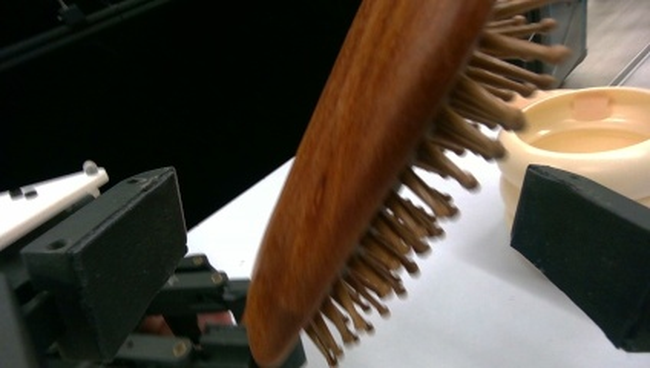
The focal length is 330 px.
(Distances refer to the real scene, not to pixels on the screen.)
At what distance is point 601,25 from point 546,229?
2.894 m

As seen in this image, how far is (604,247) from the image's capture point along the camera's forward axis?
0.068 m

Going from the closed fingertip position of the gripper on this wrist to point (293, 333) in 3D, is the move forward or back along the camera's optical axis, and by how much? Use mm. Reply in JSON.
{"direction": "back", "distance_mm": 20}

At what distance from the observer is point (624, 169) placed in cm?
17.4

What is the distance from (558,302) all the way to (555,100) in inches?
5.54

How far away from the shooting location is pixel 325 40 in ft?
4.207

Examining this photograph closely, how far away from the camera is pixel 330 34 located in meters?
1.285

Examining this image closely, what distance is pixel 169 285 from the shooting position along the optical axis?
167 mm

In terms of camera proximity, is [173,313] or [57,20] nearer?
[173,313]

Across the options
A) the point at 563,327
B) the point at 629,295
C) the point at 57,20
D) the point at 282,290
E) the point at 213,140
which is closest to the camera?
the point at 629,295

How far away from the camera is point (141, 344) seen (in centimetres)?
13.7

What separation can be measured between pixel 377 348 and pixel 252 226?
0.255 metres

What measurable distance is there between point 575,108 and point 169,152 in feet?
3.645

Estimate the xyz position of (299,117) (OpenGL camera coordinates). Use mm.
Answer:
(-95, 269, -1323)

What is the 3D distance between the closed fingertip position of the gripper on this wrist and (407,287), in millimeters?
192

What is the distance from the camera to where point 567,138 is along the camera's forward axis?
0.241 m

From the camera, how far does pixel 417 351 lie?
230 millimetres

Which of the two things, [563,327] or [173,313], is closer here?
[173,313]

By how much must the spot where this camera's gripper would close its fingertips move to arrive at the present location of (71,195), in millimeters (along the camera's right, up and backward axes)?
(-126, 3, -40)

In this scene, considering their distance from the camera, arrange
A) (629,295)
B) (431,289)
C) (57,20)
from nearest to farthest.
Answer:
1. (629,295)
2. (431,289)
3. (57,20)

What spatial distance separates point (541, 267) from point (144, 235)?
0.095 m

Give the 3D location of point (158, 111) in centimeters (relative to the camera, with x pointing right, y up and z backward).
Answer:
(-51.9, 23.2, -104.1)

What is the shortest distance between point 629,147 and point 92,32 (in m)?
1.120

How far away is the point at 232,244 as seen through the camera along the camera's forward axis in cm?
42.9

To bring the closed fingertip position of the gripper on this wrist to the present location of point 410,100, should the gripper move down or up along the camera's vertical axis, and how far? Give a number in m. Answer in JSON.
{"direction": "up", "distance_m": 0.025}

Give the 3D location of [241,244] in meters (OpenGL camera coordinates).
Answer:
(-0.104, -0.076, -0.422)

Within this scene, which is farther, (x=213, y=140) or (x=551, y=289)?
(x=213, y=140)
